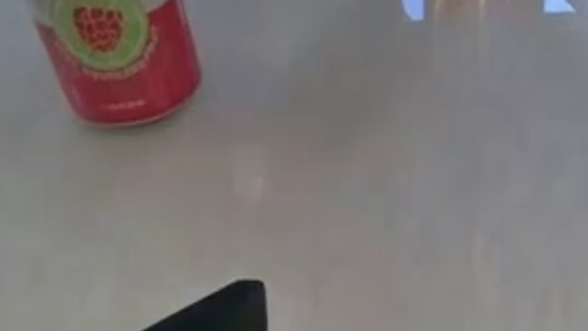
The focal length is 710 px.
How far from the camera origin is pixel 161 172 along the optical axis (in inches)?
13.42

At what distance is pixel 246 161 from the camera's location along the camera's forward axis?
0.338 m

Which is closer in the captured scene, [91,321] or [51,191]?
[91,321]

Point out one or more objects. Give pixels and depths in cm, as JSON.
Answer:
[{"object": "can", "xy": [97, 5], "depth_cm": 32.8}]

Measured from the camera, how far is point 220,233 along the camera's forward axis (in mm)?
304

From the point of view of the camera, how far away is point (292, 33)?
1.388 ft

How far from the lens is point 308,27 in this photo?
42.8cm

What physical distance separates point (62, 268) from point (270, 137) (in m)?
0.110

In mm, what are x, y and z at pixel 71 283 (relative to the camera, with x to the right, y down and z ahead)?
(-86, 47, 295)

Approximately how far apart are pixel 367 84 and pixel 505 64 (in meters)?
0.075

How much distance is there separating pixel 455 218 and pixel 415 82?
10.3 centimetres

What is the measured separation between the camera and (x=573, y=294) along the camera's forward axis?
0.251 m

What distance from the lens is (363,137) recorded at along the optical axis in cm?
34.1

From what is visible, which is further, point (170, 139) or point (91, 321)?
point (170, 139)

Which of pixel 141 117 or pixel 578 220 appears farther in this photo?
pixel 141 117

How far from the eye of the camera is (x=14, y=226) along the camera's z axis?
0.327m

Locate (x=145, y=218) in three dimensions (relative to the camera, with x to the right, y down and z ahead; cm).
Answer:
(-6.2, 2.3, 31.8)

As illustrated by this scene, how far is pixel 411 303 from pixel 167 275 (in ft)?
0.322
